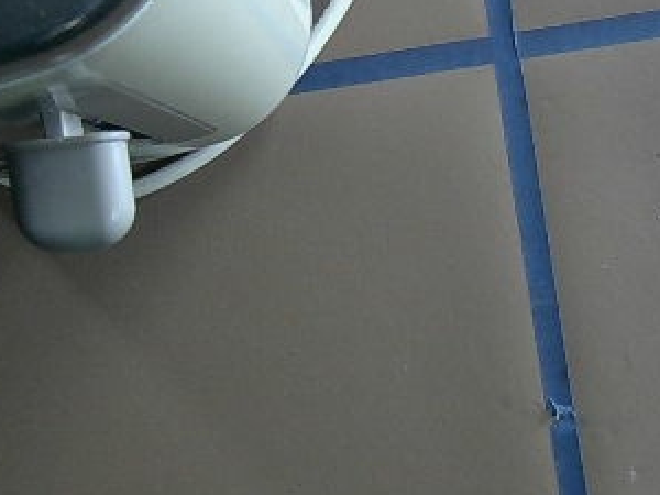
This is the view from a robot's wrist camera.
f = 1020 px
### What depth would a depth sensor at the camera report for the spot at (144, 331)?
1) 91.8 cm 2) 38.0 cm 3) 24.4 cm 4) 59.1 cm
2) 38.0 cm

### The spot at (269, 476) is how far from the camera?
1) 37.4 cm 2) 21.7 cm
1) 37.4 cm

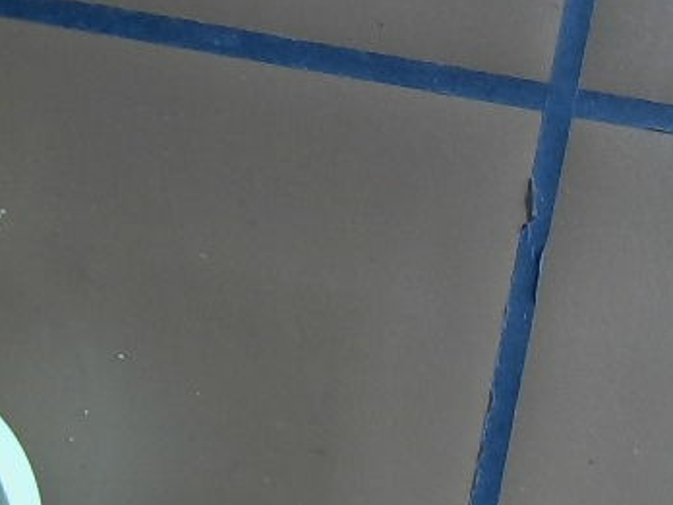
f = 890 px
### What depth would a depth sensor at the camera report for the spot at (598, 403)?
1) 31.2 cm 2) 15.8 cm 3) 61.6 cm
1) 31.2 cm

### The spot at (654, 295) is how far from the camera?
1) 9.1 cm 2) 4.9 cm 3) 16.7 cm 4) 30.9 cm
4) 30.9 cm

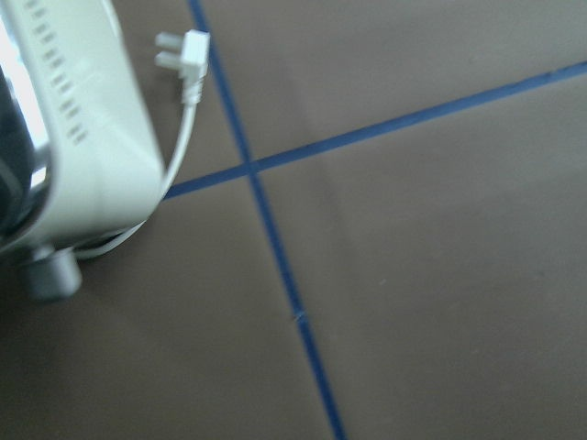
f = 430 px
### What depth would a depth sensor at the camera report for the spot at (65, 344)?
1) 36.6 cm 2) 167.8 cm 3) 17.1 cm 4) 78.3 cm
1) 36.6 cm

### The spot at (550, 265) is how far from the camera?
1) 36.0 cm 2) 71.6 cm 3) 142.7 cm 4) 18.0 cm
1) 36.0 cm

